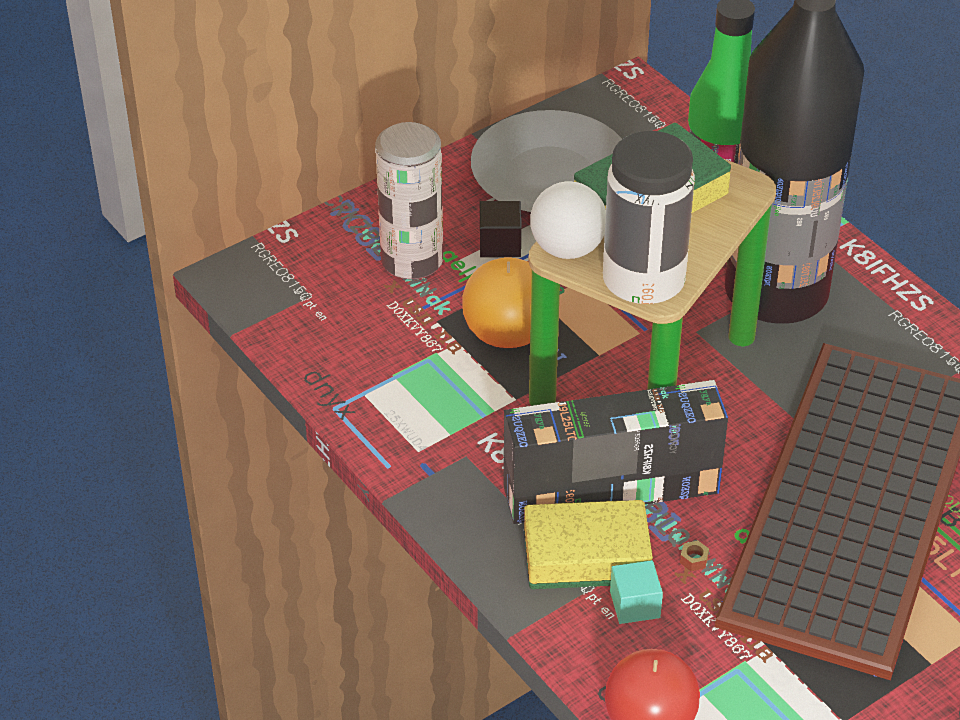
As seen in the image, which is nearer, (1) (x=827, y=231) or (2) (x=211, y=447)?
(1) (x=827, y=231)

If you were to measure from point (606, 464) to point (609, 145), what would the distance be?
0.416m

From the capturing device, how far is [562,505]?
160.0cm

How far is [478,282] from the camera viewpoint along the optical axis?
5.652ft

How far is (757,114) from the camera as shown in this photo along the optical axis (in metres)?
1.645

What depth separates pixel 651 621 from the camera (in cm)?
156.2

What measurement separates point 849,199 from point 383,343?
166.7 centimetres

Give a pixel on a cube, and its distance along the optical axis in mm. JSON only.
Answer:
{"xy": [500, 229], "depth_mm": 1810}

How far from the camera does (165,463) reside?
2908 millimetres

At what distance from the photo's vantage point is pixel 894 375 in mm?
1712

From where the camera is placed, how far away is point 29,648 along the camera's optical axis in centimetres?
269.2

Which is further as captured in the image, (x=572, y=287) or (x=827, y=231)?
(x=827, y=231)

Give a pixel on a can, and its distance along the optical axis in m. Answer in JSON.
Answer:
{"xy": [410, 200], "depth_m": 1.747}

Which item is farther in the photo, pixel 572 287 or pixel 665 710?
pixel 572 287

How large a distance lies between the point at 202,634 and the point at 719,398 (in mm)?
1268

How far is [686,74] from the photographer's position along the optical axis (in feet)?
11.480

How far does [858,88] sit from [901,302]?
0.783 ft

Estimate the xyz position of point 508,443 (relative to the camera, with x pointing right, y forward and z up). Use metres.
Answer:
(0.021, 1.592, -0.062)

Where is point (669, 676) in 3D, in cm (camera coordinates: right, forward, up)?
(12.8, 145.5, -21.5)
